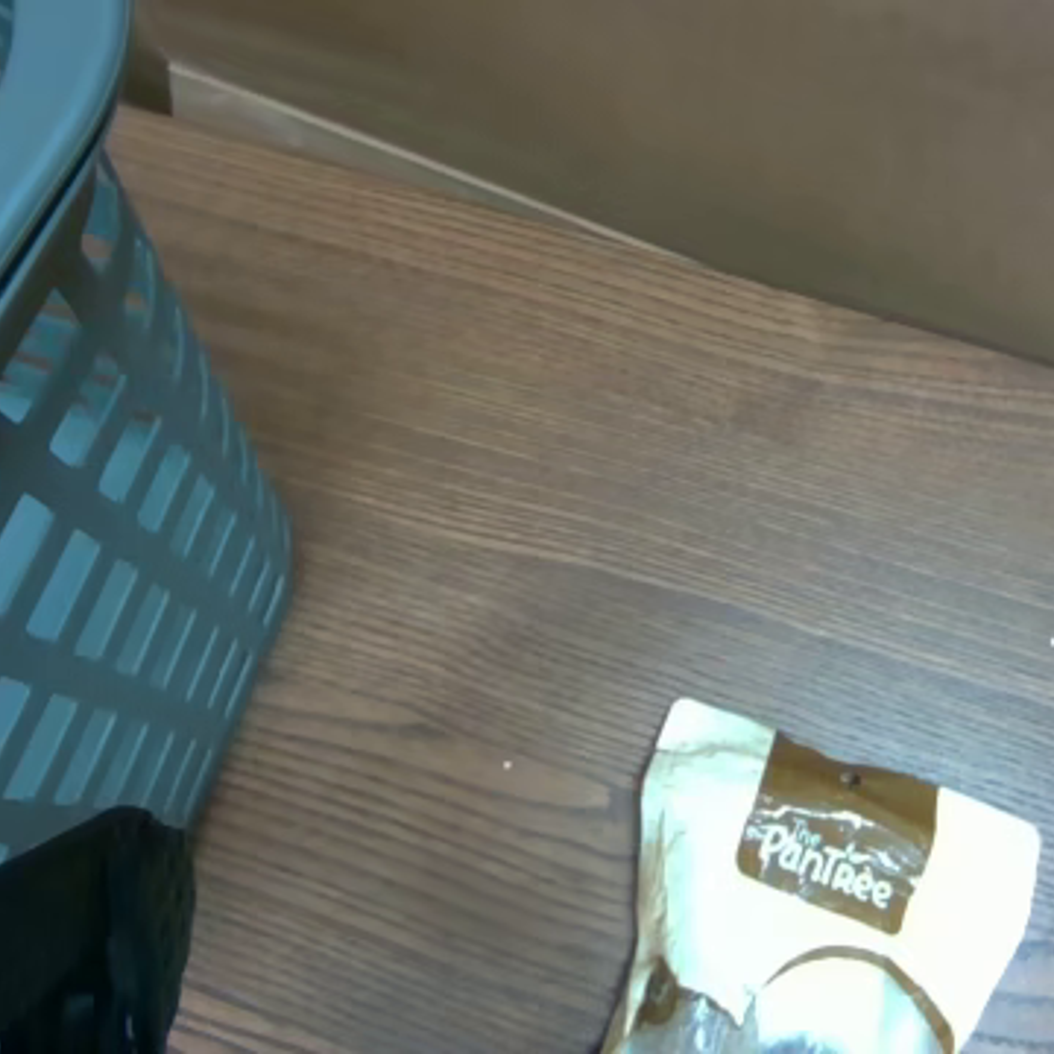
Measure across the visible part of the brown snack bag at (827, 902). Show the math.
Real span ≈ 14.8 cm
Endpoints: (639, 875), (1021, 930)
Apparent span = √((1021 - 639)² + (930 - 875)²) = 386 px
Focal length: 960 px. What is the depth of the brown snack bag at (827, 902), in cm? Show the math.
Depth = focal length × real span / apparent span = 960 × 14.8 / 386 = 36.8 cm
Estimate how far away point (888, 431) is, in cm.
45.0
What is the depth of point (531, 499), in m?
0.436
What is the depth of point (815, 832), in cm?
36.1
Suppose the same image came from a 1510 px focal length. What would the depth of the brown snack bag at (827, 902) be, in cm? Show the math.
Depth = focal length × real span / apparent span = 1510 × 14.8 / 386 = 57.9 cm
